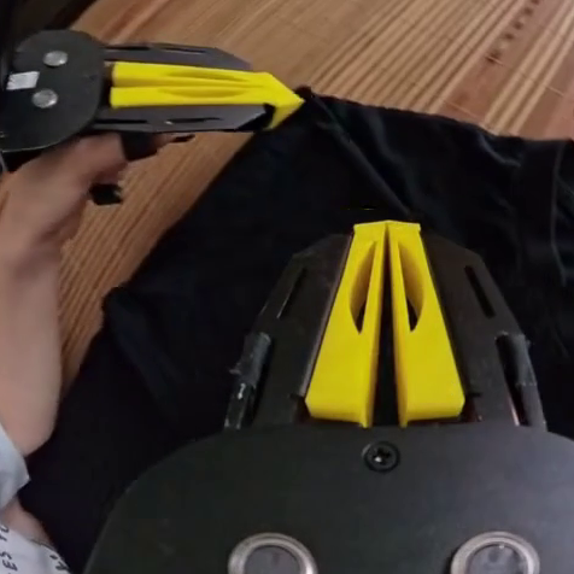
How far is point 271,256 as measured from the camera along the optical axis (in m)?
0.404

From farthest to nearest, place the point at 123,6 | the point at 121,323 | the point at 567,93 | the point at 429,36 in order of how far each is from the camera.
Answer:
1. the point at 123,6
2. the point at 121,323
3. the point at 429,36
4. the point at 567,93

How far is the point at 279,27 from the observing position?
0.478 meters

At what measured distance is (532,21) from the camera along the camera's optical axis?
11.22 inches

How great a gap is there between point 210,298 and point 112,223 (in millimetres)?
261

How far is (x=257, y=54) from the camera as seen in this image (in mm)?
485

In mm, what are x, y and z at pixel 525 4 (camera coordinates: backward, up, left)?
(-289, 404, -333)

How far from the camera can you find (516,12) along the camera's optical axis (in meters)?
0.296

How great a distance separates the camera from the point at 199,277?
44.2cm

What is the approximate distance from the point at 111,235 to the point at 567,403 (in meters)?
0.657

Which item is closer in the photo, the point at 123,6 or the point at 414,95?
the point at 414,95

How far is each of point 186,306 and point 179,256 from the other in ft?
0.221

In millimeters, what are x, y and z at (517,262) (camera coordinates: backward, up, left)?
(-279, 13, -220)

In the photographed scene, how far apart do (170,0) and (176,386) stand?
2.791 ft

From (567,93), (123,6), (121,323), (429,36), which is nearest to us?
(567,93)

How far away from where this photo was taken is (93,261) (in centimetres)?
56.6

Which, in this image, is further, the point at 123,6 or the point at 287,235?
the point at 123,6

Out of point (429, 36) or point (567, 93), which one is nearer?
point (567, 93)

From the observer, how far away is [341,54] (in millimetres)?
416

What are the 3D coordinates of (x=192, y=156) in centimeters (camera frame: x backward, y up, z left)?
(-50.4, 19.0, 15.5)

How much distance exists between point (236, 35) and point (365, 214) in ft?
1.463

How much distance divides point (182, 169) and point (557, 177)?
1.682 feet

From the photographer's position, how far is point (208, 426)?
16.01 inches
